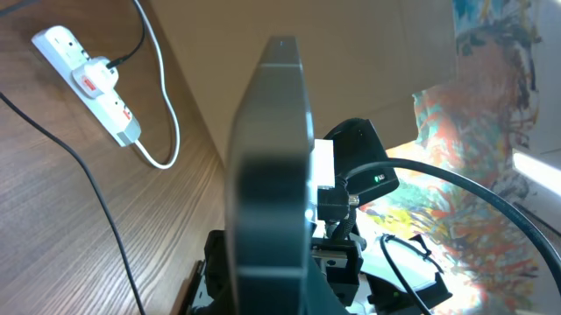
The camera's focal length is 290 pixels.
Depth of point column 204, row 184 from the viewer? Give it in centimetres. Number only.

79.2

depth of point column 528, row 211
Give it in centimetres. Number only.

261.1

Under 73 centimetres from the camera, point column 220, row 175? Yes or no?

No

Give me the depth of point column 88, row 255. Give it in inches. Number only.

15.2

